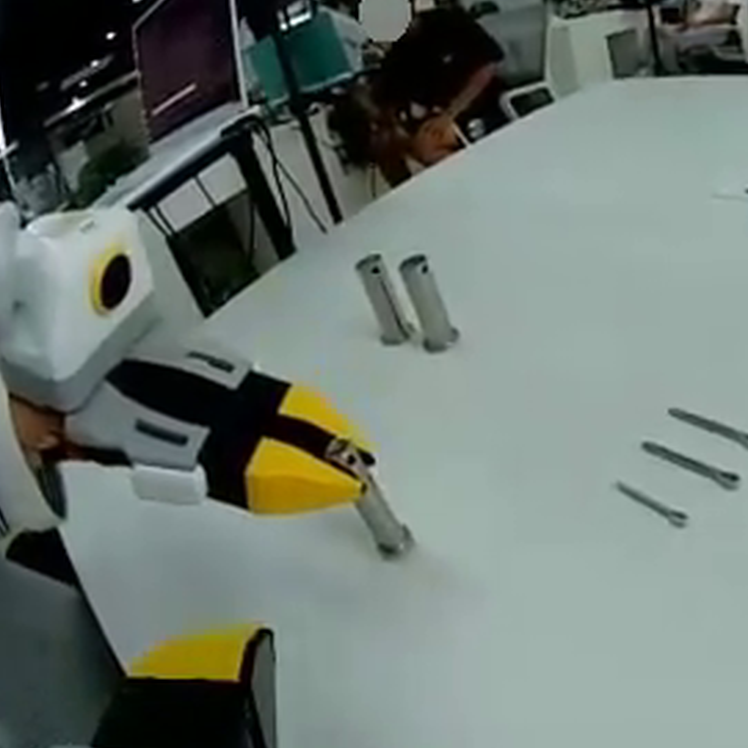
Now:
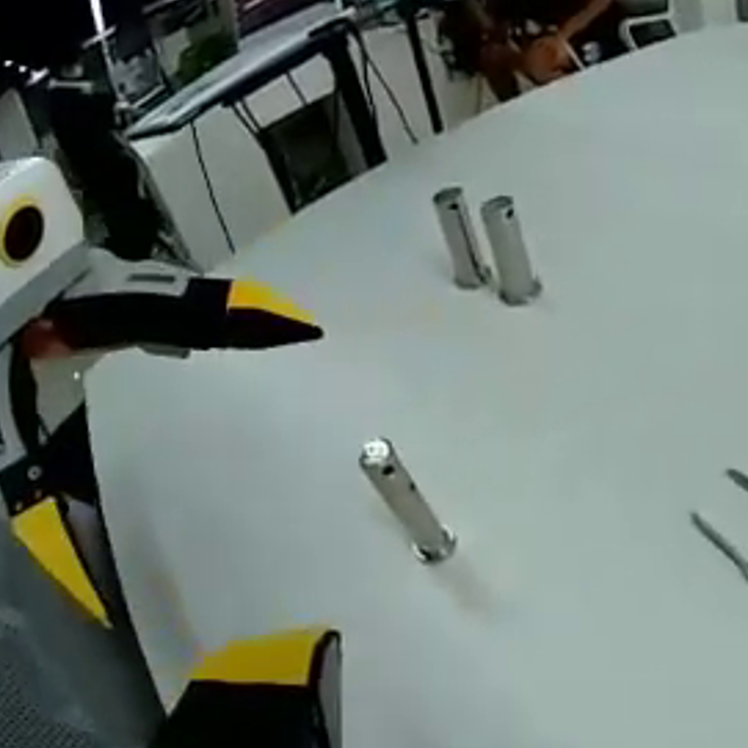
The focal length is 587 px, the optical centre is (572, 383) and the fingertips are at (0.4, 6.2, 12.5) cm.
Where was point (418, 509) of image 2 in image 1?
[376, 507]
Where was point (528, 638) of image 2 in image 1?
[485, 610]
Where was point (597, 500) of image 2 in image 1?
[533, 487]
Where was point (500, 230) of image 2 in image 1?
[419, 285]
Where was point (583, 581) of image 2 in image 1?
[530, 550]
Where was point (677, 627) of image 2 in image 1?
[619, 573]
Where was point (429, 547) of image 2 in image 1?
[388, 543]
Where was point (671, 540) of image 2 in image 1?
[600, 507]
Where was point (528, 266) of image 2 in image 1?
[446, 316]
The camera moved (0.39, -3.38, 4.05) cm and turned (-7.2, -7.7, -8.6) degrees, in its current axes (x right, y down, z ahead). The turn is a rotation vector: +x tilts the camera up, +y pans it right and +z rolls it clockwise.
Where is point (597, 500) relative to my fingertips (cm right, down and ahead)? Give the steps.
Same point in image 1: (533, 487)
Lens distortion: small
With the camera's turn undone = (533, 487) rotated by (7.2, 7.7, 8.6) degrees = (602, 411)
Shift in y = 411 − 500 = -89 px
Pixels from centre = 411 − 383 = 28 px
Depth = (focal length × move down − pixels from centre × move ahead) ÷ shift = (587 × (-3.38) − 28 × 4.05) ÷ (-89) = (-1984.06 − 113.4) ÷ (-89) = -2097.46 ÷ (-89) = 23.6 cm
Right of the camera = (x − centre x) × depth ÷ focal length = (597 − 572) × 23.6 ÷ 587 = 1.0 cm
Down from the camera = (y − centre y) × depth ÷ focal length = (500 − 383) × 23.6 ÷ 587 = 4.7 cm
From the fingertips = (right, down, depth) − fingertips = (1.0, 4.7, 23.6) − (0.4, 6.2, 12.5) = (0.6, -1.5, 11.1) cm
Would closing now pinch that exact spot? no
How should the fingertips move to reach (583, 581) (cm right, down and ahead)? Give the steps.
Same point in image 1: (530, 550)
Lens distortion: small
With the camera's turn undone = (530, 550) rotated by (7.2, 7.7, 8.6) degrees = (591, 470)
Shift in y = 470 − 581 = -111 px
Pixels from centre = 470 − 383 = 87 px
Depth = (focal length × move down − pixels from centre × move ahead) ÷ shift = (587 × (-3.38) − 87 × 4.05) ÷ (-111) = (-1984.06 − 352.35) ÷ (-111) = -2336.41 ÷ (-111) = 21.0 cm
Right of the camera ≈ 0.4 cm
Down from the camera ≈ 7.4 cm
From the fingertips = (right, down, depth) − fingertips = (0.4, 7.4, 21.0) − (0.4, 6.2, 12.5) = (0.0, 1.2, 8.5) cm
Would closing now pinch that exact spot? no
